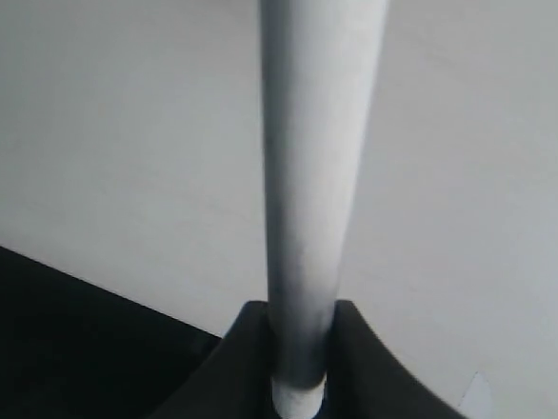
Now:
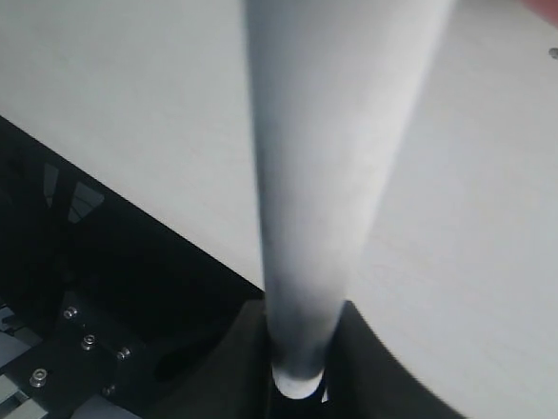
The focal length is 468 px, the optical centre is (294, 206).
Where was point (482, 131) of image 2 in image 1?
[248, 80]
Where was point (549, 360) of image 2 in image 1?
[341, 278]
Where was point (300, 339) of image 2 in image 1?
moved
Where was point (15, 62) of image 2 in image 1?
out of view
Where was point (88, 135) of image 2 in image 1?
out of view
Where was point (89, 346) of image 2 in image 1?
out of view
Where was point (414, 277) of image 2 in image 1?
[218, 227]
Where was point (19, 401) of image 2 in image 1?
out of view
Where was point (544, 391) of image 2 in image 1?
hidden
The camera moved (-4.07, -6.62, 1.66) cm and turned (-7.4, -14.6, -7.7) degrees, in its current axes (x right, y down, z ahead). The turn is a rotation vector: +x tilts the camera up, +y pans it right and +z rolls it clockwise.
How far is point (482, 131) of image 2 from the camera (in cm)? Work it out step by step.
Match in image 1: (248, 80)
Lens distortion: small
Without the rotation = (248, 80) rotated by (7.4, 14.6, 7.7) degrees = (391, 13)
Shift in y = 13 - 131 = -118 px
Pixels from centre = 13 - 206 = -193 px
Depth = (focal length * move down - pixels from centre * move ahead) / shift = (468 * (-6.62) - (-193) * 1.66) / (-118) = (-3098.16 - (-320.38)) / (-118) = -2777.78 / (-118) = 23.5 cm
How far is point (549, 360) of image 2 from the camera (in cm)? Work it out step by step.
Match in image 1: (341, 278)
Lens distortion: small
Without the rotation = (341, 278) rotated by (7.4, 14.6, 7.7) degrees = (459, 233)
Shift in y = 233 - 360 = -127 px
Pixels from centre = 233 - 206 = 27 px
Depth = (focal length * move down - pixels from centre * move ahead) / shift = (468 * (-6.62) - 27 * 1.66) / (-127) = (-3098.16 - 44.82) / (-127) = -3142.98 / (-127) = 24.7 cm
